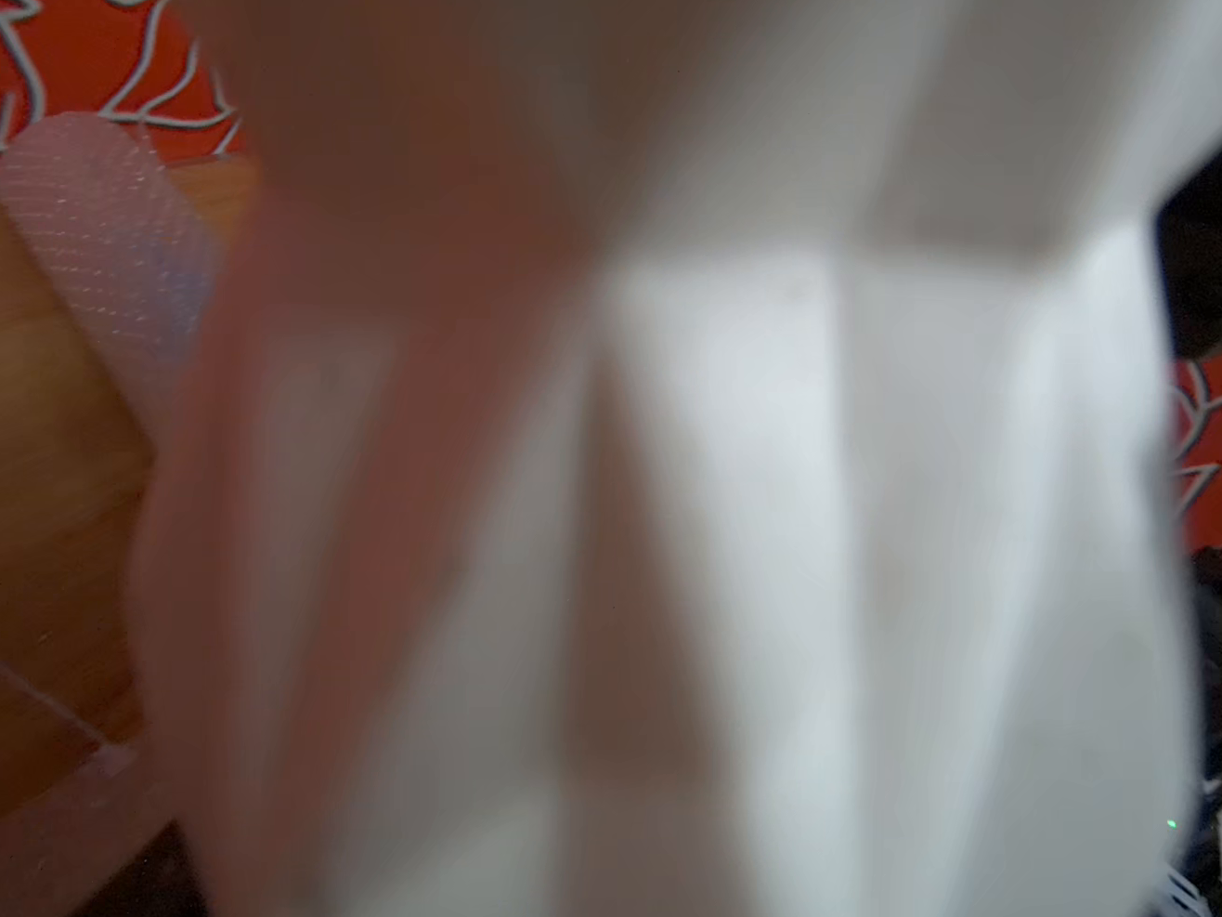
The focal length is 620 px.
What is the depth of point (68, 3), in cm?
42.4
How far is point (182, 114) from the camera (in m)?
0.52
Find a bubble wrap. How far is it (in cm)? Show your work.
Location: (125, 248)
Edge pixels: (64, 302), (198, 217)
Span in the image = √((198 − 64)² + (302 − 217)²) = 159 px
Actual span ≈ 9.6 cm
Distance from the camera = focal length × actual span ÷ span in the image = 620 × 9.6 ÷ 159 = 37.4 cm
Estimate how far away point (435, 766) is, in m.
0.09
